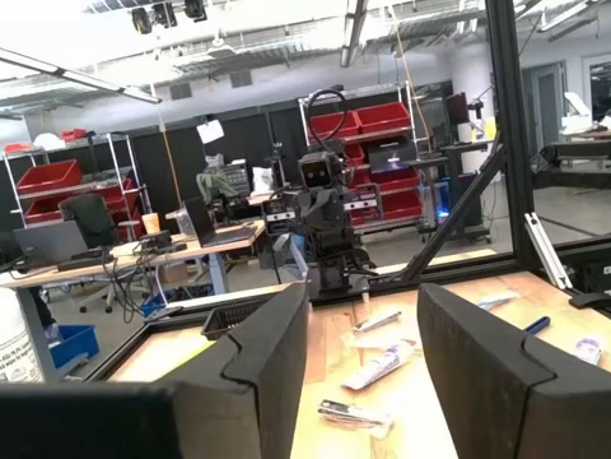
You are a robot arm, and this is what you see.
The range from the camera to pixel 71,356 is 286 cm.
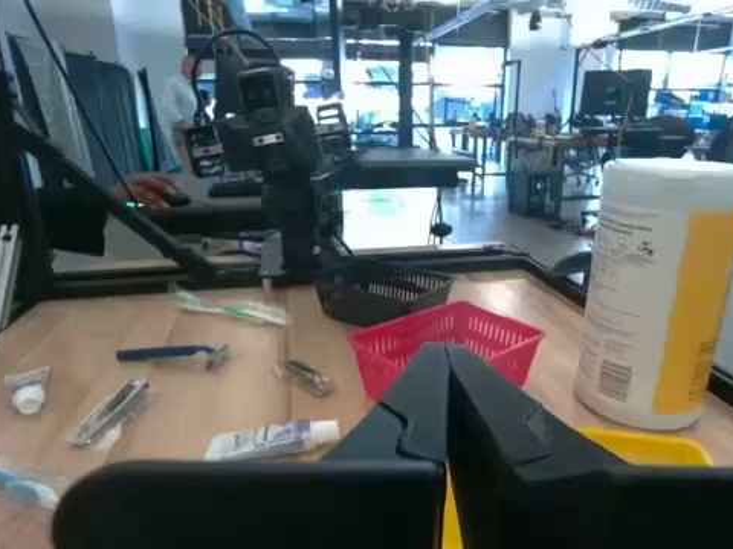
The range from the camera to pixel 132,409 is 44 cm.
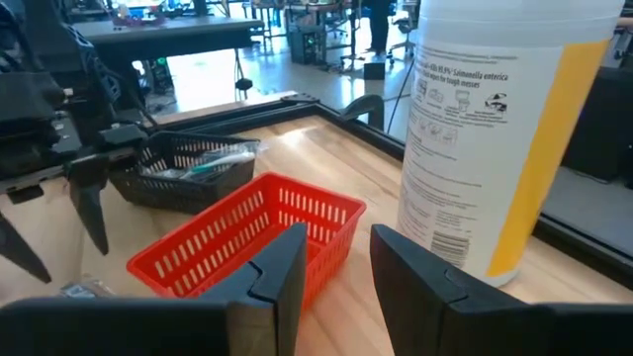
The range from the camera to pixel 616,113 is 176 cm.
